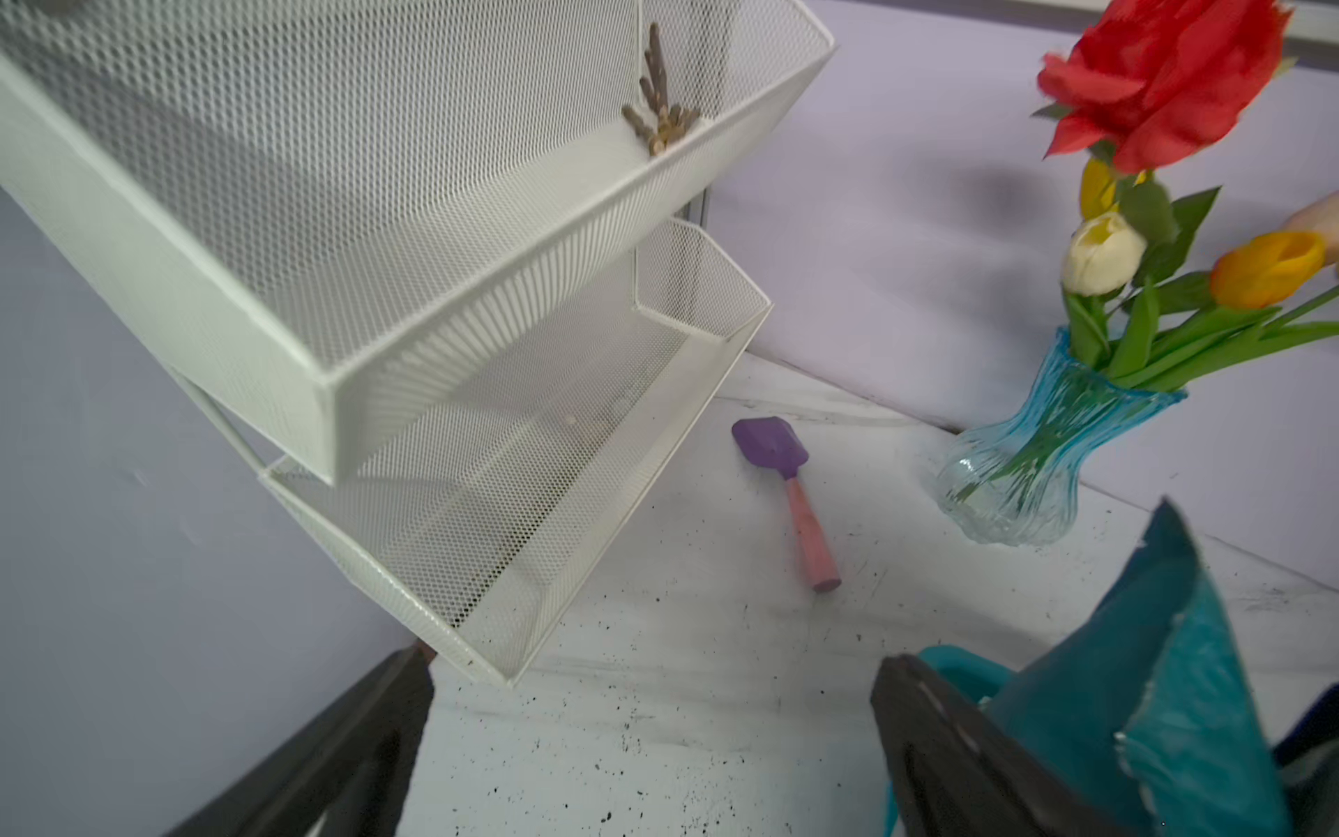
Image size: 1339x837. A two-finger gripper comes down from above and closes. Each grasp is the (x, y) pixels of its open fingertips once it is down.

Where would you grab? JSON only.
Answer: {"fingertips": [[762, 492], [811, 490]]}

